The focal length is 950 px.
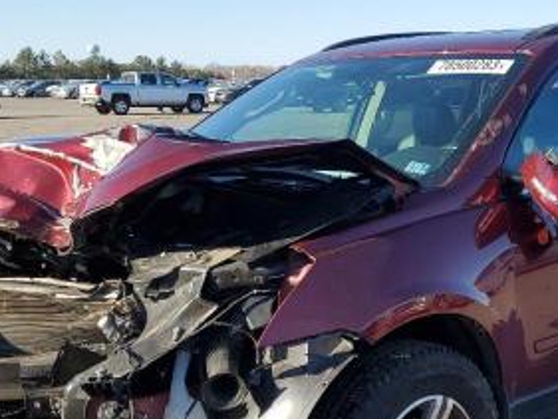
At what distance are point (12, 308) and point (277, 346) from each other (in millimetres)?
1272

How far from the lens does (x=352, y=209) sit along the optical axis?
3.11m

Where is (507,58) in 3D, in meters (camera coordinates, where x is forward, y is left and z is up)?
(3.83, -0.93, 0.61)

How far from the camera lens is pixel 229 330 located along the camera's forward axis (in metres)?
2.83

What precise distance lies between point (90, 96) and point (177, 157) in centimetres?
4963

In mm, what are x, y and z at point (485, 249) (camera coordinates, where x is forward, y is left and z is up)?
(3284, -726, -136)

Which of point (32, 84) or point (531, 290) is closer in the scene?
point (531, 290)

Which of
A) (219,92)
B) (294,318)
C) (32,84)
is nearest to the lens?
(294,318)

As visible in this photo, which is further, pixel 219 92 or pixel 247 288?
pixel 219 92

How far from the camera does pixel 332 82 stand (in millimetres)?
4389

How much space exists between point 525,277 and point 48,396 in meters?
1.69

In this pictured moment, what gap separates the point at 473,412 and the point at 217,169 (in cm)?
120

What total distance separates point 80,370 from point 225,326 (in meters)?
0.55

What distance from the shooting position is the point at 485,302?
3244 mm

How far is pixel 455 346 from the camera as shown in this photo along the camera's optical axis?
3359 millimetres

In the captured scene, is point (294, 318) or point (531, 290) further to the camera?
point (531, 290)

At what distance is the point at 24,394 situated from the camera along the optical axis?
316 centimetres

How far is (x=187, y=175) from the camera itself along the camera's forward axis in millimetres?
2997

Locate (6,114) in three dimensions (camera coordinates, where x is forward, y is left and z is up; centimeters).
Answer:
(4771, 1269, 438)

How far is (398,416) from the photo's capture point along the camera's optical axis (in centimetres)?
294

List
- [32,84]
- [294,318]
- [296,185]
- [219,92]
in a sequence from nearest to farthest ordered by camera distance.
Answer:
1. [294,318]
2. [296,185]
3. [219,92]
4. [32,84]

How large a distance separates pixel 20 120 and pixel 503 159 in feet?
129

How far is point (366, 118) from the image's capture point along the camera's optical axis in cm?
401
